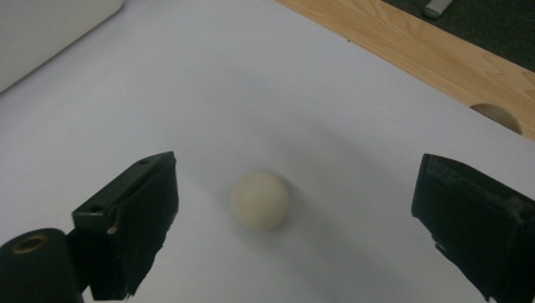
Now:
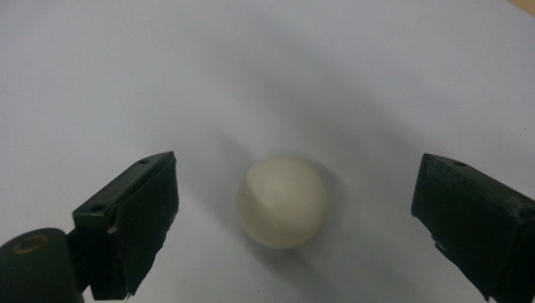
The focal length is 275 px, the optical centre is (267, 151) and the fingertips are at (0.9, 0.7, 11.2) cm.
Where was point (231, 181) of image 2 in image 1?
[223, 189]
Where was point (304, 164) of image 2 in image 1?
[276, 179]
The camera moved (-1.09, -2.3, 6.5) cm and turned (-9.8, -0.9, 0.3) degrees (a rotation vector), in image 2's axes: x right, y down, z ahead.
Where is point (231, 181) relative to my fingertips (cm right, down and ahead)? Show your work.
Same point in image 1: (223, 189)
Lens distortion: small
Corrected for the turn = (223, 189) rotated by (9.8, 0.9, -0.3) degrees = (228, 142)
Shift in y = 142 − 181 = -39 px
Pixels from centre = 142 − 151 = -9 px
Depth = (focal length × move down − pixels from centre × move ahead) ÷ shift = (275 × (-2.3) − (-9) × 6.5) ÷ (-39) = (-632.5 − (-58.5)) ÷ (-39) = -574 ÷ (-39) = 14.7 cm
Right of the camera = (x − centre x) × depth ÷ focal length = (231 − 267) × 14.7 ÷ 275 = -1.9 cm
Down from the camera = (y − centre y) × depth ÷ focal length = (181 − 151) × 14.7 ÷ 275 = 1.6 cm
From the fingertips = (right, down, depth) − fingertips = (-1.9, 1.6, 14.7) − (0.9, 0.7, 11.2) = (-2.8, 0.9, 3.5) cm
Would the fingertips close on that exact spot? no
